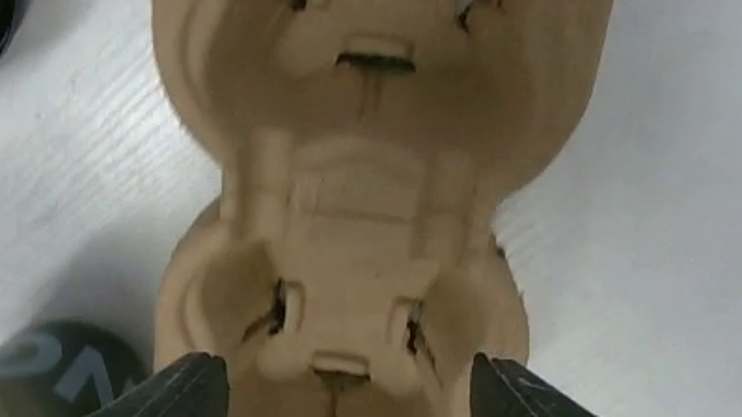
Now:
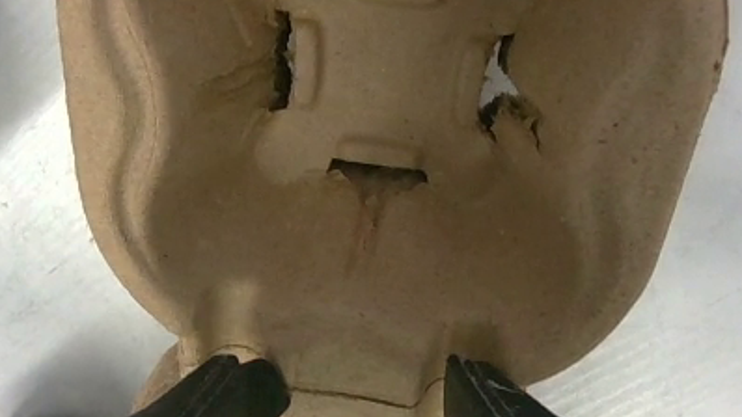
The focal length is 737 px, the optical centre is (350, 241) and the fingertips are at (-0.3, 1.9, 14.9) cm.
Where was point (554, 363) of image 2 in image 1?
[520, 175]
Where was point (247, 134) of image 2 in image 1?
[274, 23]
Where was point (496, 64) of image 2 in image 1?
out of view
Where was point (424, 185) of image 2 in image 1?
[412, 73]
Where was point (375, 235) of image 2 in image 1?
[376, 104]
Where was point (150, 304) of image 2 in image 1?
[204, 135]
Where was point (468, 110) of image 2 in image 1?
[448, 7]
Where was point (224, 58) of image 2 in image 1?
out of view
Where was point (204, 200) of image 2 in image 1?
[243, 69]
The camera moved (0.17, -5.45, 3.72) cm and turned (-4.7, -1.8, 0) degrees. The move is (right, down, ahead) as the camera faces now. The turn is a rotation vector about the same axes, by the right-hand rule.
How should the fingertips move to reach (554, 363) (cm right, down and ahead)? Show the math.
Same point in image 1: (520, 175)
Lens distortion: small
Corrected for the turn = (520, 175) rotated by (4.7, 1.8, 0) degrees = (547, 113)
Shift in y = 113 - 363 = -250 px
Pixels from centre = 113 - 241 = -128 px
Depth = (focal length · move down - pixels from centre · move ahead) / shift = (737 · (-5.45) - (-128) · 3.72) / (-250) = (-4016.65 - (-476.16)) / (-250) = -3540.49 / (-250) = 14.2 cm
Right of the camera = (x - centre x) · depth / focal length = (554 - 350) · 14.2 / 737 = 3.9 cm
Down from the camera = (y - centre y) · depth / focal length = (363 - 241) · 14.2 / 737 = 2.4 cm
From the fingertips = (right, down, depth) - fingertips = (3.9, 2.4, 14.2) - (-0.3, 1.9, 14.9) = (4.2, 0.5, -0.7) cm
Would closing now pinch that exact spot? maybe
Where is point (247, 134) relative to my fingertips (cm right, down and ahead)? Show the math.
Same point in image 1: (274, 23)
Lens distortion: small
Corrected for the turn = (274, 23) rotated by (4.7, 1.8, 0) degrees = (296, -44)
Shift in y = -44 - 134 = -178 px
Pixels from centre = -44 - 241 = -285 px
Depth = (focal length · move down - pixels from centre · move ahead) / shift = (737 · (-5.45) - (-285) · 3.72) / (-178) = (-4016.65 - (-1060.2)) / (-178) = -2956.45 / (-178) = 16.6 cm
Right of the camera = (x - centre x) · depth / focal length = (247 - 350) · 16.6 / 737 = -2.3 cm
Down from the camera = (y - centre y) · depth / focal length = (134 - 241) · 16.6 / 737 = -2.4 cm
From the fingertips = (right, down, depth) - fingertips = (-2.3, -2.4, 16.6) - (-0.3, 1.9, 14.9) = (-2.0, -4.3, 1.7) cm
Would closing now pinch that exact spot? no
